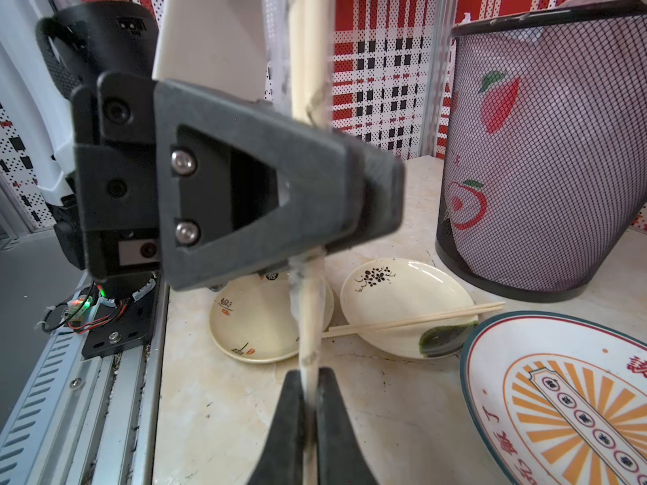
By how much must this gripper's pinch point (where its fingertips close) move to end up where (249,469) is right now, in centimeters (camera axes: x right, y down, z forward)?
(-5.3, 11.7, 11.6)

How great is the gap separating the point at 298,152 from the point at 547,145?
0.30 m

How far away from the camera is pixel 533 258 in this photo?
0.32m

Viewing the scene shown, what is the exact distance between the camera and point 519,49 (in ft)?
0.81

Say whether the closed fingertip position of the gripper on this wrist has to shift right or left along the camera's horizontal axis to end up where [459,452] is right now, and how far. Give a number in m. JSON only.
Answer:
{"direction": "right", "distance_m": 0.111}

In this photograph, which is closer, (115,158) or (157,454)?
(115,158)

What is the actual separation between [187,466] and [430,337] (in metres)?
0.25

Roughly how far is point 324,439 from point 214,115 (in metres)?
0.09

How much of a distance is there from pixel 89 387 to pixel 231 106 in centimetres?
33.1

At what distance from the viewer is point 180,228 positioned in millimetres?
88

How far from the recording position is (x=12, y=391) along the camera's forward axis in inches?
10.20

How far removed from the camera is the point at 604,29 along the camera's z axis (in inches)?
8.39

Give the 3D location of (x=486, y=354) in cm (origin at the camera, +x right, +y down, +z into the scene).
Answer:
(15.8, 10.2, 27.8)

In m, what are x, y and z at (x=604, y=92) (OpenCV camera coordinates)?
(0.229, -0.115, 0.235)

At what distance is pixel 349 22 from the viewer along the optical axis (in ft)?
2.06

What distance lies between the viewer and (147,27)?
142 millimetres

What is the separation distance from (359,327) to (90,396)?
275 millimetres

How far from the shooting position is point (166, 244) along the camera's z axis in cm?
9.4

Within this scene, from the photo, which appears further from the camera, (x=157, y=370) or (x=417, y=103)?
(x=417, y=103)

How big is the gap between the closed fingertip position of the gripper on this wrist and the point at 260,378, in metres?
0.20

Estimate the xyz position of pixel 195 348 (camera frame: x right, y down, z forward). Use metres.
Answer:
(-0.145, 0.112, 0.300)

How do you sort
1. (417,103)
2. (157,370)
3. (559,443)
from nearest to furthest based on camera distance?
(559,443) → (157,370) → (417,103)

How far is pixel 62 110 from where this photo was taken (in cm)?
18.6

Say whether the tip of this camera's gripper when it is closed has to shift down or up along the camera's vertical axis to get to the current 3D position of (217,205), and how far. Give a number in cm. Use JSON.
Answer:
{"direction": "up", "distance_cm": 6.1}

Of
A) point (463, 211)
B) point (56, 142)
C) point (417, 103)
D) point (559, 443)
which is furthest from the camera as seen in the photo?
point (417, 103)

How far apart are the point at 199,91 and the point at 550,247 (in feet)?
1.22

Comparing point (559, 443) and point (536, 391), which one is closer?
point (559, 443)
